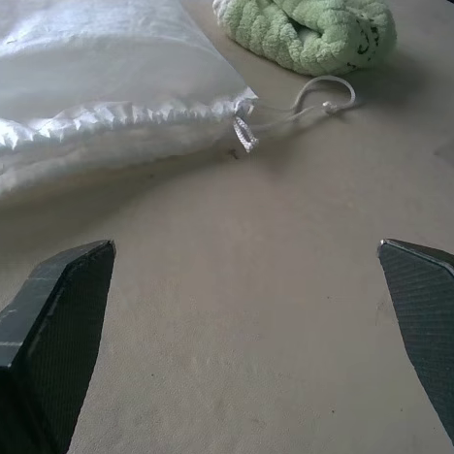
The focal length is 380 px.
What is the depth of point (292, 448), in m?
0.154
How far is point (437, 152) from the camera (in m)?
0.298
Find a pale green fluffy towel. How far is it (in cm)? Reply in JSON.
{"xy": [314, 38], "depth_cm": 30.0}
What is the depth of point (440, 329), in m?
0.075
